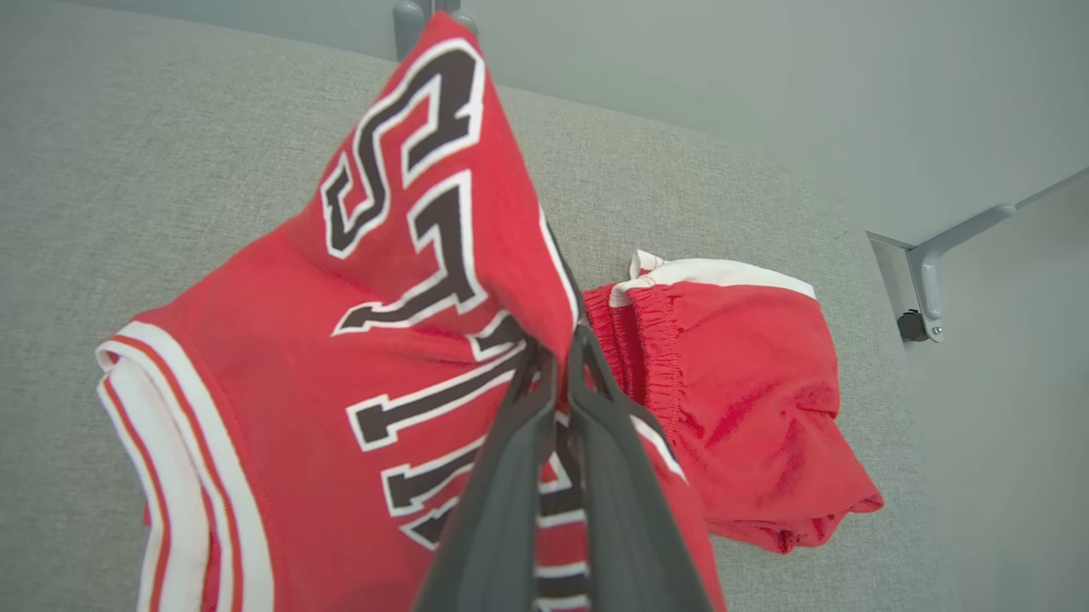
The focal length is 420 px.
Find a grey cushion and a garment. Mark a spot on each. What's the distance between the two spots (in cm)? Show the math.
Grey cushion: at (175, 120), depth ≈ 24.8 cm
Garment: at (709, 325), depth ≈ 23.0 cm
Difference in the image plane ≈ 33.7 cm
Depth difference = 24.8 − 23.0 = 1.8 cm
Distance = √(difference in the image plane² + depth difference²) = √(33.7² + 1.8²) = 33.7 cm
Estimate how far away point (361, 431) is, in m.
0.116
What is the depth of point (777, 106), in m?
0.595
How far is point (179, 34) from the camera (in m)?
0.287
